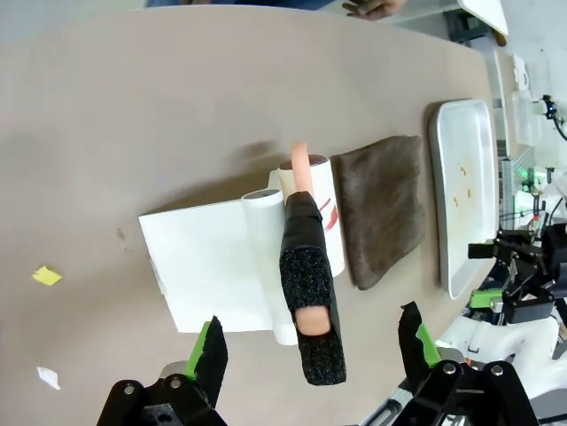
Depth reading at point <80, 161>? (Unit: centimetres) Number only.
19.2
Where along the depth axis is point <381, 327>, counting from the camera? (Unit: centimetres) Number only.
43.8
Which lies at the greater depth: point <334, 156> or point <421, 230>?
point <421, 230>
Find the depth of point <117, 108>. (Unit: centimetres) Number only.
20.3
